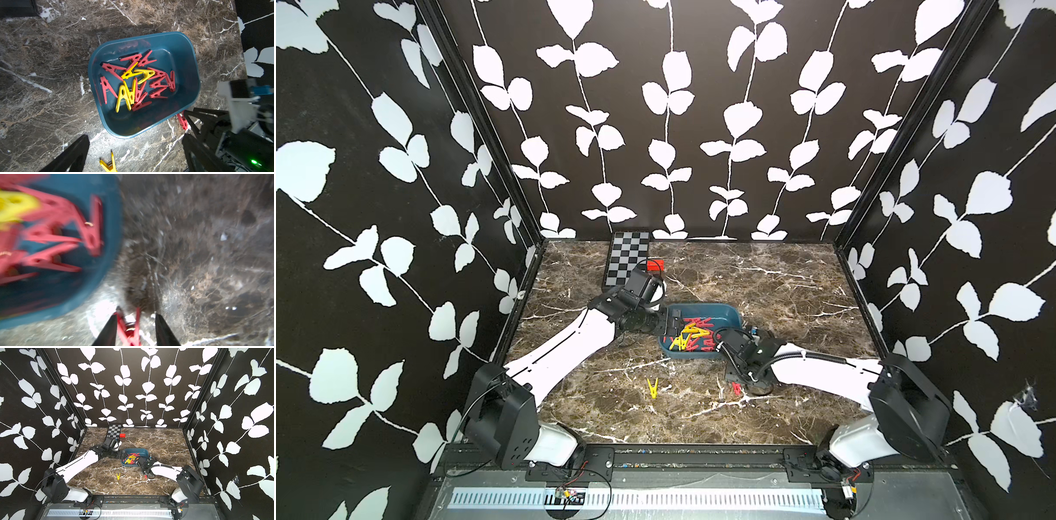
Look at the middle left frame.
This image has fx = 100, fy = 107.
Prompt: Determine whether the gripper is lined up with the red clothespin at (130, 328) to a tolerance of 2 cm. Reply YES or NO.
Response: NO

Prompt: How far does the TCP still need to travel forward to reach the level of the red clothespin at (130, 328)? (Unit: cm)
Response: ~1.0 cm

